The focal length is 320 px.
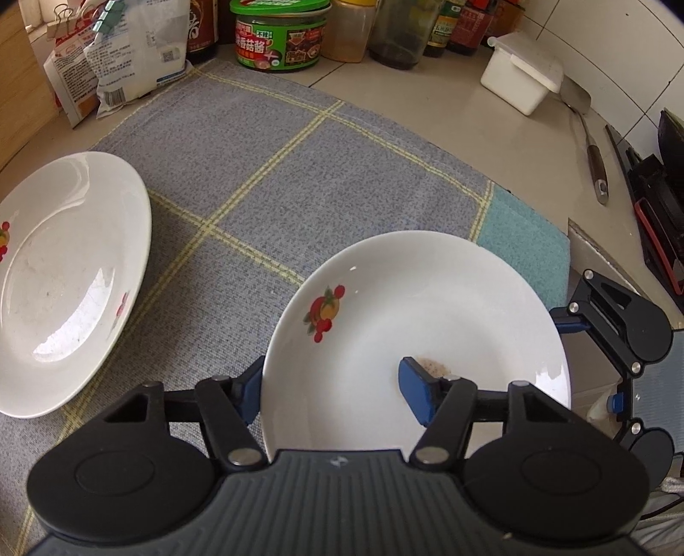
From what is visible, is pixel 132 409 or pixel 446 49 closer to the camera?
pixel 132 409

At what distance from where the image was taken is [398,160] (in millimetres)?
244

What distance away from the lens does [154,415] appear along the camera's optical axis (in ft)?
0.235

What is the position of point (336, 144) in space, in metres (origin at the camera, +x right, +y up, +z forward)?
(-0.001, 0.114, 0.238)

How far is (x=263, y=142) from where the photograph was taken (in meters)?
0.227

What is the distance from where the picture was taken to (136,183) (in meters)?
0.158

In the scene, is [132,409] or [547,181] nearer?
[132,409]

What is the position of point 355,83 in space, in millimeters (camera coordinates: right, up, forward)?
(18, 216, 288)

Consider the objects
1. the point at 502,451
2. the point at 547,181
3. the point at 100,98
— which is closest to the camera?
the point at 502,451

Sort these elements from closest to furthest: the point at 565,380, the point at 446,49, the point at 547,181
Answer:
the point at 565,380 < the point at 547,181 < the point at 446,49

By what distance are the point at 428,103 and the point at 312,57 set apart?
13.6 cm

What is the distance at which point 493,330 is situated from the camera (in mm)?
172

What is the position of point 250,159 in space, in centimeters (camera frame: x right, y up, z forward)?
(-6.5, 9.5, 21.8)

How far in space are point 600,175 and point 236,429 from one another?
1.616 feet

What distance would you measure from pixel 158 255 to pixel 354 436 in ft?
0.510

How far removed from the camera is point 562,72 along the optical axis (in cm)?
31.9

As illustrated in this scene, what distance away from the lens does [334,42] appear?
11.17 inches

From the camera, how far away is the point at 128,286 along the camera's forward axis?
147 mm

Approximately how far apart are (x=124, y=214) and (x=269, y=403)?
0.475 feet

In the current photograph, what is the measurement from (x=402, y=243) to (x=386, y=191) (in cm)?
7.9

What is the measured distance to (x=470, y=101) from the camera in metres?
0.322

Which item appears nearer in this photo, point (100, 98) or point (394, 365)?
point (394, 365)

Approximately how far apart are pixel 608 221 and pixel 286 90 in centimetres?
41.4
